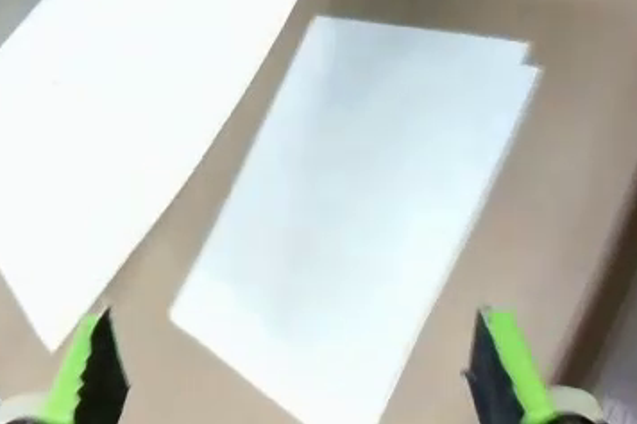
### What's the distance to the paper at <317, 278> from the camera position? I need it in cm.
46.7

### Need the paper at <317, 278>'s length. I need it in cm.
30.5

